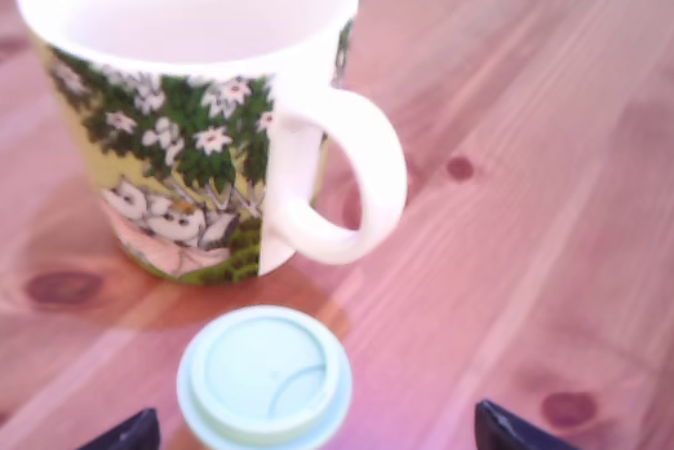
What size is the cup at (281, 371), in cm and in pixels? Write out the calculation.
Physical size ≈ 3.5 cm
Opposite edges: (207, 446), (326, 327)
Size in the image = √((326 - 207)² + (446 - 327)²) = 168 px
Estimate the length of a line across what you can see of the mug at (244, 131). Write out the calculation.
Physical size ≈ 7.8 cm
Opposite edges: (72, 131), (394, 131)
Size in the image = 394 - 72 = 322 px
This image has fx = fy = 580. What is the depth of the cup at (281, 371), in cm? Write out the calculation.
Depth = focal length × physical size / size in the image = 580 × 3.5 / 168 = 12.1 cm
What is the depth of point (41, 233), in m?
0.194
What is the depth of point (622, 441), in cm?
15.7
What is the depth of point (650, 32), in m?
0.293
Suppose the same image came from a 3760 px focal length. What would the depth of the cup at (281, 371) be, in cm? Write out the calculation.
Depth = focal length × physical size / size in the image = 3760 × 3.5 / 168 = 78.3 cm
